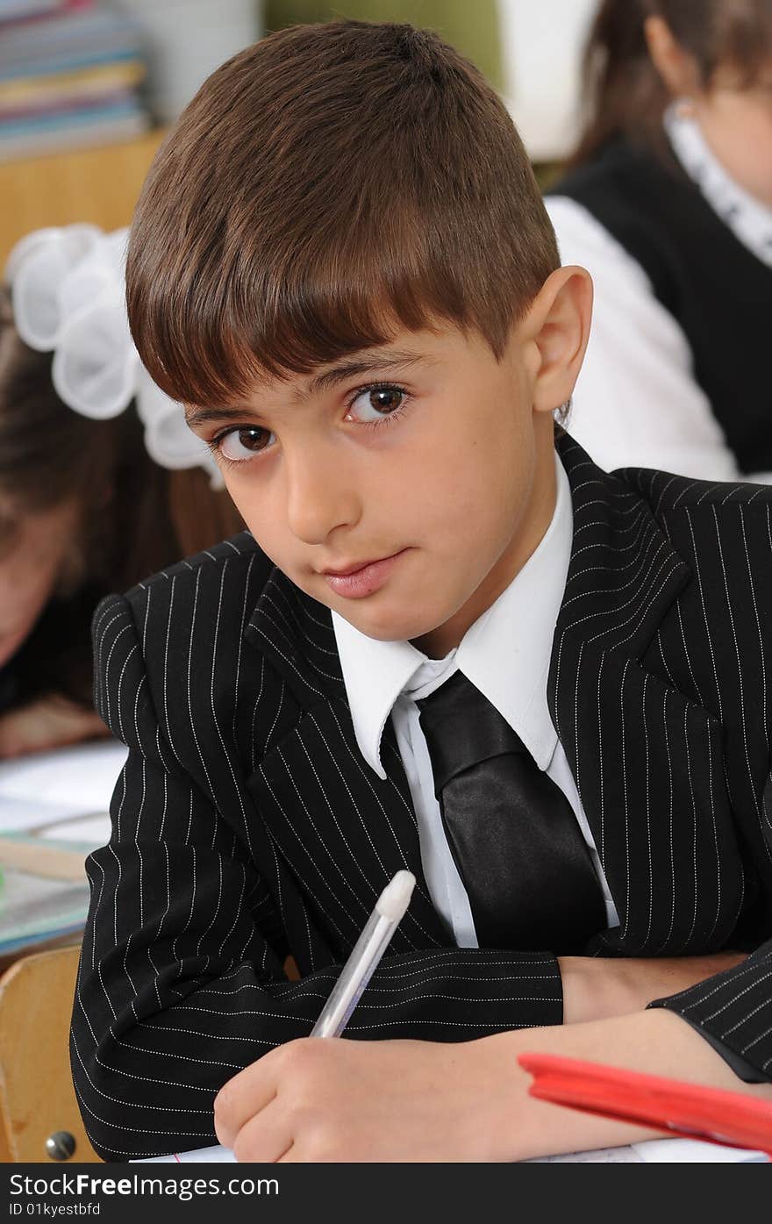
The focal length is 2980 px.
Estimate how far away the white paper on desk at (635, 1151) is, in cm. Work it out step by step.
Edges: (531, 1159), (767, 1159)
Physical size ~ 7.8 cm
Apparent size = 767 - 531 = 236 px
Distance = focal length * physical size / apparent size = 2980 * 7.8 / 236 = 98.5 cm
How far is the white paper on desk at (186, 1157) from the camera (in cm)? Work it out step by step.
Edges: (132, 1159), (235, 1158)
Physical size ~ 3.6 cm
Apparent size = sqrt((235 - 132)**2 + (1159 - 1158)**2) = 103 px
Distance = focal length * physical size / apparent size = 2980 * 3.6 / 103 = 104.2 cm
